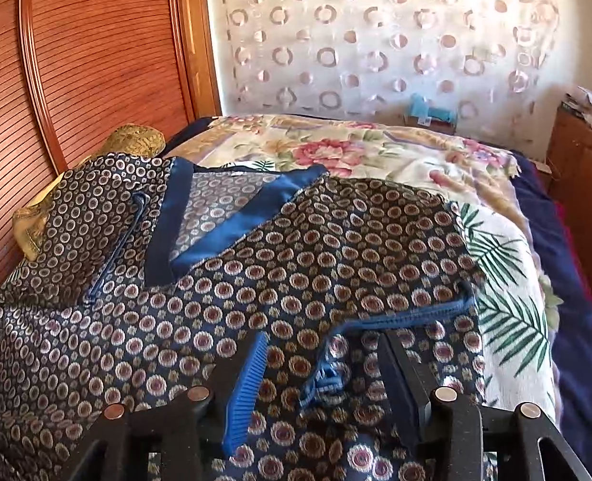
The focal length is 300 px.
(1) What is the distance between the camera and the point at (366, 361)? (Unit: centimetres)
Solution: Looks like 18.0 centimetres.
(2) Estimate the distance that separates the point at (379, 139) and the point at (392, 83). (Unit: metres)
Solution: Somewhere around 0.837 metres.
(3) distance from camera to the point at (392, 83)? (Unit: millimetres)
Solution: About 1634 millimetres.
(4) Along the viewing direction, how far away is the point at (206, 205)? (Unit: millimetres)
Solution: I'd estimate 362 millimetres.
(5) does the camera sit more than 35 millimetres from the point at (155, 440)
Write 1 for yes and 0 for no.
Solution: 1
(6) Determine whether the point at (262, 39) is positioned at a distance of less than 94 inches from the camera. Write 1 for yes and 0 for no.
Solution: 1
